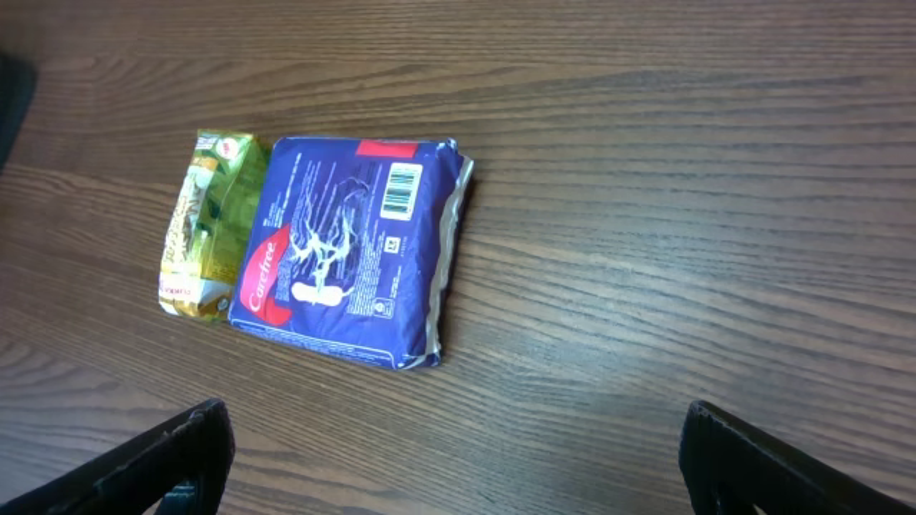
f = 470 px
What left-right shift would put the TCP in line with the packet near (351, 243)? [meters]
Left: 0.058 m.
The barcode near (402, 186), left or right of the fingertips, and how much? [meters]
Left: 0.029 m.
How far does the arm still need to advance before the fingertips are even with the barcode near (402, 186)? [meters]
0.178 m.
